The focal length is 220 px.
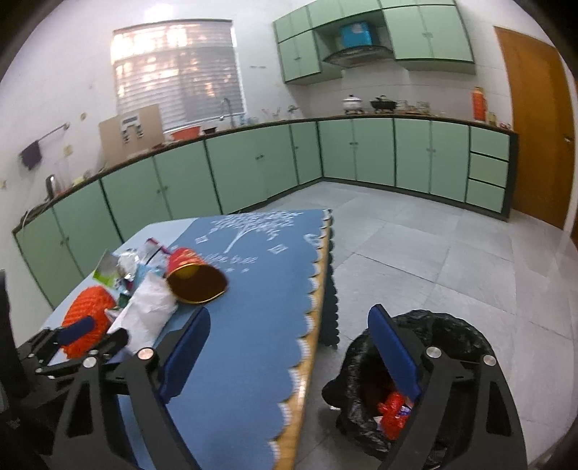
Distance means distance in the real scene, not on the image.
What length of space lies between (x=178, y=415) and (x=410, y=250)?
4.293 feet

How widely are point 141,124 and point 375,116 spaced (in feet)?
6.943

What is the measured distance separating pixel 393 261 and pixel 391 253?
0.078 meters

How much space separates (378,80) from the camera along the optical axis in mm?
1927

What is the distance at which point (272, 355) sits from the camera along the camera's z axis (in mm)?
200

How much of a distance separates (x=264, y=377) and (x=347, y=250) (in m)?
1.166

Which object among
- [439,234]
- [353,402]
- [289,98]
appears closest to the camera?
[353,402]

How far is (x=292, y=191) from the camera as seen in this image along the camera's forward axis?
2.386 meters

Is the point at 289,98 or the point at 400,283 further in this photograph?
the point at 289,98

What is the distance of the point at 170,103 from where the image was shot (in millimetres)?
1635

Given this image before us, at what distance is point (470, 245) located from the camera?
1072 mm

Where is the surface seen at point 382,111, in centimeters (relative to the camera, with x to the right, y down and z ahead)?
(98.8, -144.2, 189.4)

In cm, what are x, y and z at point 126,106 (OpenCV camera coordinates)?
(-152.9, -130.9, 133.5)

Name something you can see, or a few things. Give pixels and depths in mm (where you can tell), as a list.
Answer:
- red tube (191, 274): 277 mm
- black-lined bin (444, 336): 390 mm
- red wrapper (393, 412)

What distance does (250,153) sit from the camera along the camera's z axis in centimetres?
185.9

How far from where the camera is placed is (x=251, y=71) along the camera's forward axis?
2.061 meters

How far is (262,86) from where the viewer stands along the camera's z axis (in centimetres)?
223.6

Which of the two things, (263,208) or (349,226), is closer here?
(349,226)
